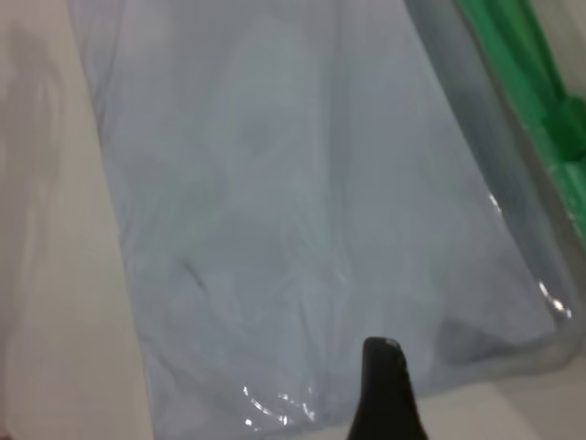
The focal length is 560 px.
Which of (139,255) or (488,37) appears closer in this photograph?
(488,37)

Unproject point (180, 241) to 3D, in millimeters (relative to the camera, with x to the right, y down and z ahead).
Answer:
(-51, 8, 267)

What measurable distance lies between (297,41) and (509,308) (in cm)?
11.7

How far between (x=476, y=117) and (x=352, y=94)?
45 mm

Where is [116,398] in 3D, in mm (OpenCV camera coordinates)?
(-101, 102, 331)

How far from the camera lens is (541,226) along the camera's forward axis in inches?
5.62

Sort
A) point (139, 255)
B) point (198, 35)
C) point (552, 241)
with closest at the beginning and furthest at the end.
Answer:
point (552, 241) < point (198, 35) < point (139, 255)

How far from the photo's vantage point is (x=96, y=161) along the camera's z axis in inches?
13.13

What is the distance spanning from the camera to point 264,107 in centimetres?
21.7

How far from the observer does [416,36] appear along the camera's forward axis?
0.17 m

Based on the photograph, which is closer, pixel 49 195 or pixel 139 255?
pixel 139 255

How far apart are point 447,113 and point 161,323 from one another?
0.609 ft

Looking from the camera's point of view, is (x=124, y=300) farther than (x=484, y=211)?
Yes

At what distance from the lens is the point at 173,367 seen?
27.9 cm

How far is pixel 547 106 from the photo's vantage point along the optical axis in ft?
0.46

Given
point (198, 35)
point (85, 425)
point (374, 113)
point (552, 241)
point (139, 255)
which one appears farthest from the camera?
point (85, 425)

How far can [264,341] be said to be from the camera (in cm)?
22.4

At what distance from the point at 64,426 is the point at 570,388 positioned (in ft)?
1.18

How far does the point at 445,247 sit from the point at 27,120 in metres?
0.36

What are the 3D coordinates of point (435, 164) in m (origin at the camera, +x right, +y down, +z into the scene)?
(0.043, -0.018, 0.163)

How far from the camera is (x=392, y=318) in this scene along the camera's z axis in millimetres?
177

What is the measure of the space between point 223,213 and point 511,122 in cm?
12.9

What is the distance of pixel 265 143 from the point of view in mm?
218
